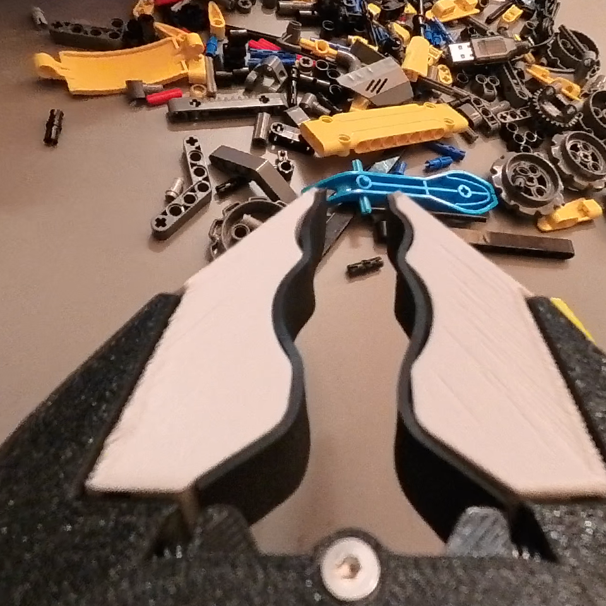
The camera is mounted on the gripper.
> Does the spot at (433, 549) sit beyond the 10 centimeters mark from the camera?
yes
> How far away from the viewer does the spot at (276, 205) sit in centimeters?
20.8 centimeters
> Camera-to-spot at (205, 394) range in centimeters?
8.0 centimeters
